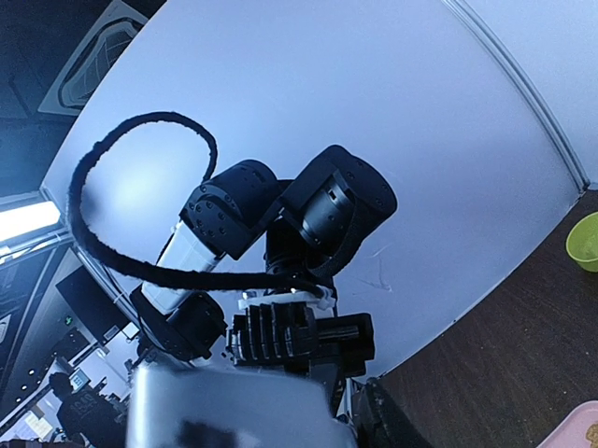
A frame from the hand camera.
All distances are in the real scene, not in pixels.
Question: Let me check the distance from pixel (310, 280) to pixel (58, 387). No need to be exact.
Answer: approximately 296 centimetres

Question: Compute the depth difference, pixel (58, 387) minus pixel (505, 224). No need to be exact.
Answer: approximately 127 centimetres

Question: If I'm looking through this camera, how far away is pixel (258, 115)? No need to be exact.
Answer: approximately 58 centimetres

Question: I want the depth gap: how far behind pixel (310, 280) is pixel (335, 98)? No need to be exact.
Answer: approximately 33 centimetres

